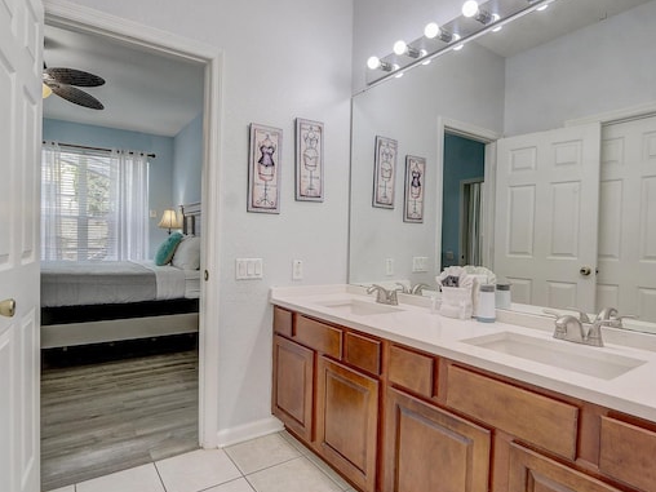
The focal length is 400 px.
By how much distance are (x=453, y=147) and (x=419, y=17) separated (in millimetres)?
764

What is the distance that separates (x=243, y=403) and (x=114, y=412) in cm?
93

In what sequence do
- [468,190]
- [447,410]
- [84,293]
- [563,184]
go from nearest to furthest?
1. [447,410]
2. [563,184]
3. [468,190]
4. [84,293]

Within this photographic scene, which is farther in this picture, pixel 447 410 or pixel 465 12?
pixel 465 12

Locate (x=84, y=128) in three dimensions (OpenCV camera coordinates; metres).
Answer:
(-3.57, -1.72, 5.66)

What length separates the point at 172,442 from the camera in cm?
216

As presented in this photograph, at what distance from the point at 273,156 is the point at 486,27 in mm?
1219

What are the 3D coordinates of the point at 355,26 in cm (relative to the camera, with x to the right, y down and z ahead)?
(18, -142, 259)

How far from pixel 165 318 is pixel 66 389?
1109mm

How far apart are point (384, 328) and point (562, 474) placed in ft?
2.33

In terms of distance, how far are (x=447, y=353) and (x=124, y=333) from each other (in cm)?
324

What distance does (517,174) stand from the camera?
5.96 feet

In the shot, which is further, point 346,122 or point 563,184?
point 346,122

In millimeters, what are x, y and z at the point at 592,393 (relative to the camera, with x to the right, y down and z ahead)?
(630, 352, 979)

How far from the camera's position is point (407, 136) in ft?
7.71

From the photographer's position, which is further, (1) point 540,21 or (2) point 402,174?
(2) point 402,174

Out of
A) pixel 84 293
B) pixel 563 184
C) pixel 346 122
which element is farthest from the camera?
pixel 84 293

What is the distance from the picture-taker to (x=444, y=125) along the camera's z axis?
2.12 metres

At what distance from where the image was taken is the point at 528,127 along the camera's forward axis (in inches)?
70.0

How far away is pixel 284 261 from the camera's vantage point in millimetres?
2345

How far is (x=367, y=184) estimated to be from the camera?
2.53 meters

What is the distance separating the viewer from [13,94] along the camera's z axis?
3.93ft

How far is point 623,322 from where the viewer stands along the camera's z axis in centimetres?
144
